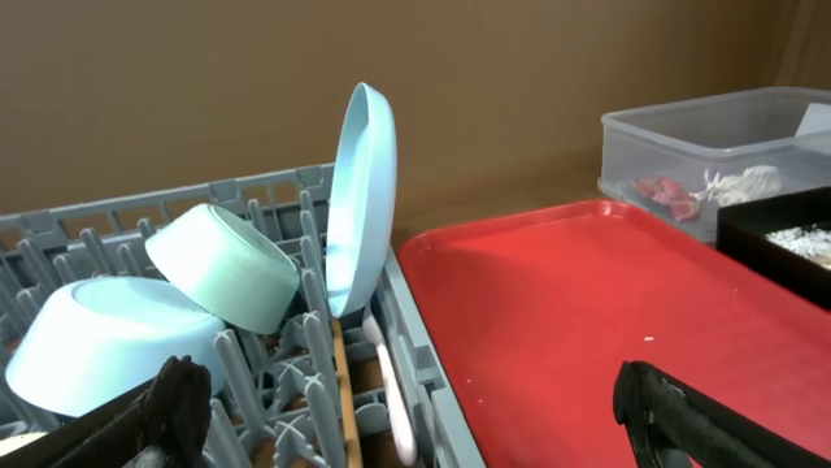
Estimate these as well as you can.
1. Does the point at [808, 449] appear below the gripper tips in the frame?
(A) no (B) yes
B
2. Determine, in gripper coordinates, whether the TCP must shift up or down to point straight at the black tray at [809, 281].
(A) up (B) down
B
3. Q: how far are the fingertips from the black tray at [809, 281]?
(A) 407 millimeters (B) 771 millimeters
A
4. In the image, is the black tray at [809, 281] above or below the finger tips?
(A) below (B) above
B
